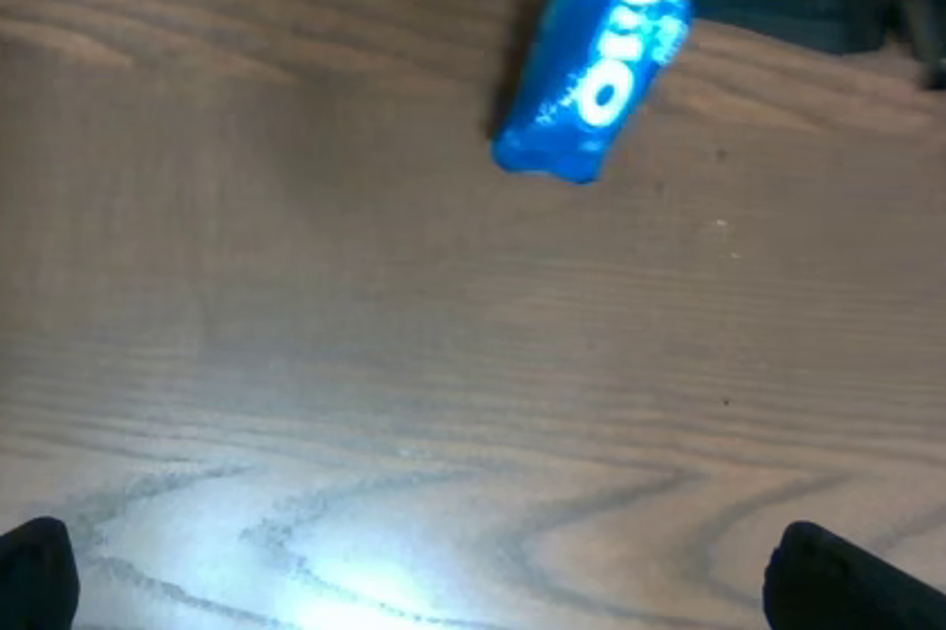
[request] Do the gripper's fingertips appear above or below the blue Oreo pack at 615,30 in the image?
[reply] below
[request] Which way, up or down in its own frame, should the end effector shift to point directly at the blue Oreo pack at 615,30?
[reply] up
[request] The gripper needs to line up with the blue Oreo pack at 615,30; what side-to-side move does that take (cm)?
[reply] right: 8 cm
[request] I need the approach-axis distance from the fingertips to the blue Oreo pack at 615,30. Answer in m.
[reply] 0.25 m
